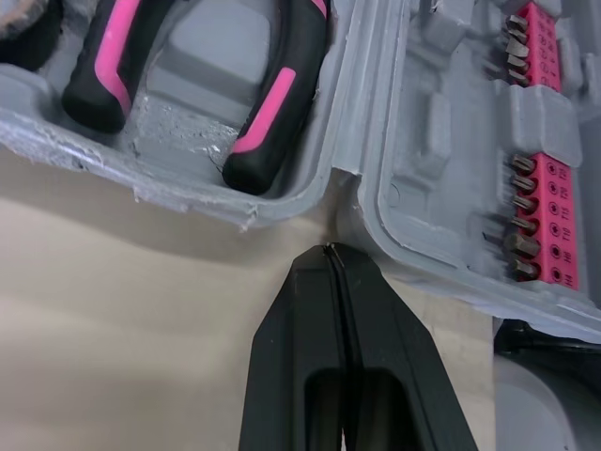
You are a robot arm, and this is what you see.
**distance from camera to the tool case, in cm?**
10

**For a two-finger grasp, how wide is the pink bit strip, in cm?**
2

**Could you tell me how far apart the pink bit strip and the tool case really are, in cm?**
7

